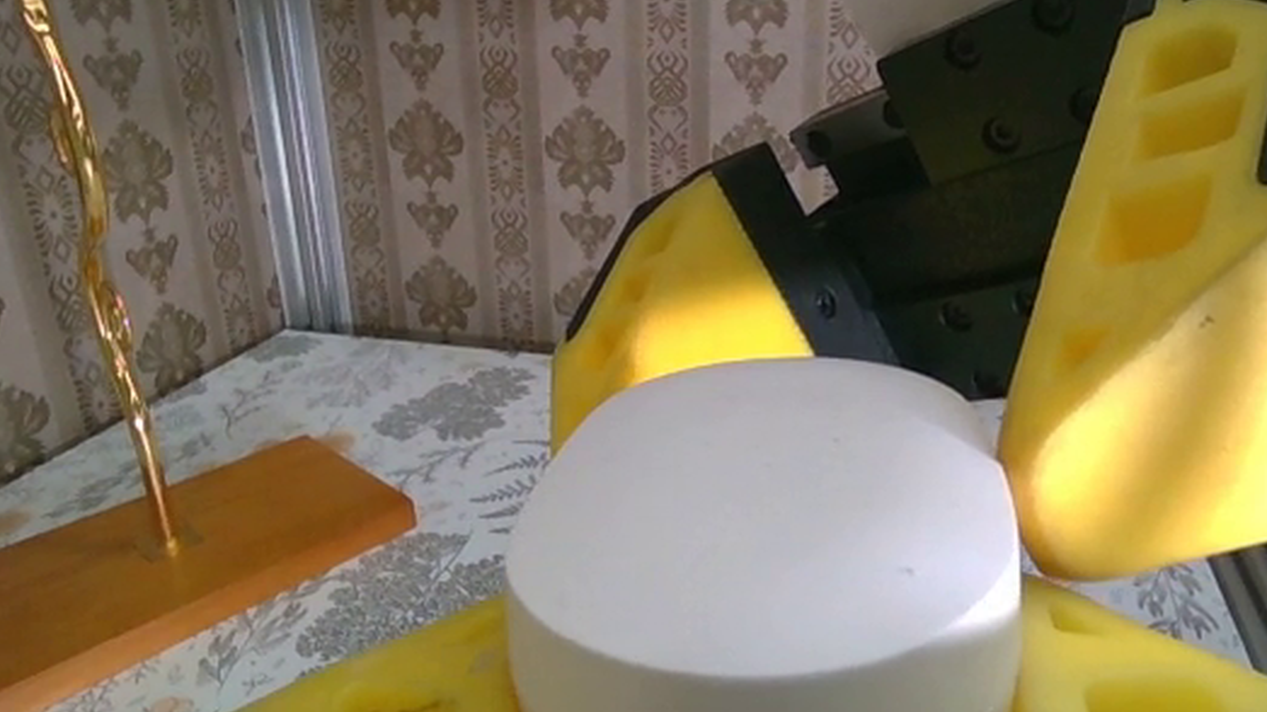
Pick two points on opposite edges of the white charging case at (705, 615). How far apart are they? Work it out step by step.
True size ≈ 3.5 cm
Edge pixels: (507, 615), (1018, 615)
Apparent size = 1018 - 507 = 511 px
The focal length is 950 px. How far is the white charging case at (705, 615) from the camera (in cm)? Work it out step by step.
Distance = focal length × true size / apparent size = 950 × 3.5 / 511 = 6.5 cm
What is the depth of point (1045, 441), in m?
0.080
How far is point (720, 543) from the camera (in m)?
0.066
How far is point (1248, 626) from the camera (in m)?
0.466
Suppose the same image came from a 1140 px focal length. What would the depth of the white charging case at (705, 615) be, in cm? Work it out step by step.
Distance = focal length × true size / apparent size = 1140 × 3.5 / 511 = 7.8 cm
